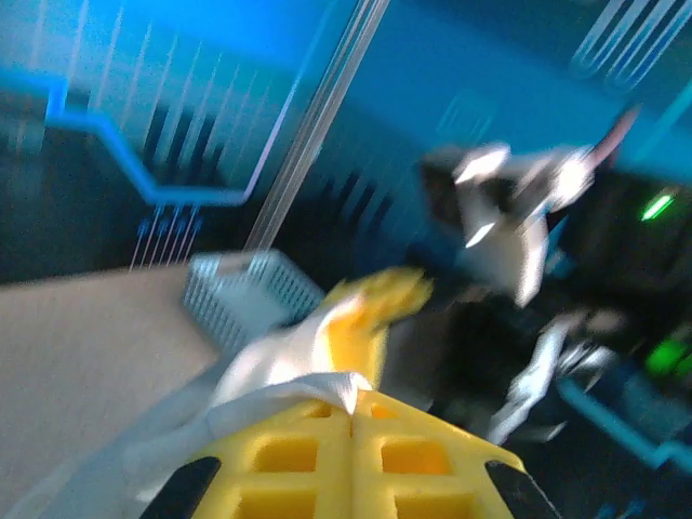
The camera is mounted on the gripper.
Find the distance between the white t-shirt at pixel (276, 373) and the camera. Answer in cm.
17.8 cm
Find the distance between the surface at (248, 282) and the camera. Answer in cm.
81.7 cm
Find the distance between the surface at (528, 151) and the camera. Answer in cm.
65.1 cm
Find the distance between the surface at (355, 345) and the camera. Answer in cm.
17.8 cm
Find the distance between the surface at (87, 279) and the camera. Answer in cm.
65.3 cm
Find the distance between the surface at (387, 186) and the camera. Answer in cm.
78.0 cm
